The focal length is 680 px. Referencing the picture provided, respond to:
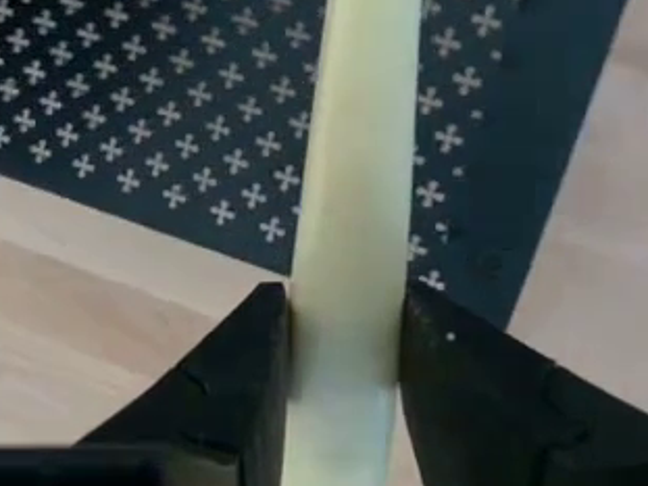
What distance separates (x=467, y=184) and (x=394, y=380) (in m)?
0.098

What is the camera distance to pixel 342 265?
0.319 feet

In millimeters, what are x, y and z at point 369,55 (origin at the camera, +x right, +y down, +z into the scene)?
(6, -26, 92)

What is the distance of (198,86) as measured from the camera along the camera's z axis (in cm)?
19.9

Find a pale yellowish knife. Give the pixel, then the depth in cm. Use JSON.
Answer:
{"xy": [357, 128], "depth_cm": 9.4}

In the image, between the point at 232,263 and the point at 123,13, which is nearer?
the point at 123,13

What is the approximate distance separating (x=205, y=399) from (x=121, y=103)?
158mm

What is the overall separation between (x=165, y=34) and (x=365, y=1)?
0.124 meters

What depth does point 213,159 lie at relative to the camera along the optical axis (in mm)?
203

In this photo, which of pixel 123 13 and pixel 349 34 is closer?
pixel 349 34

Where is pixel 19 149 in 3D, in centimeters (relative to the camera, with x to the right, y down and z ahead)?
(-10.1, -3.1, 21.4)

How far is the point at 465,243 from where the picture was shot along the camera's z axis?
193 mm

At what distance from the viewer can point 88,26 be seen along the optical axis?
0.202m

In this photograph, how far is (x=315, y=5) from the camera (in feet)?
0.615

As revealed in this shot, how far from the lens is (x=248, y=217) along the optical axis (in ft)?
0.673

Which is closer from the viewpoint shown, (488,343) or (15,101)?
(488,343)

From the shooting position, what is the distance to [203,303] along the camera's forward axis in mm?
364
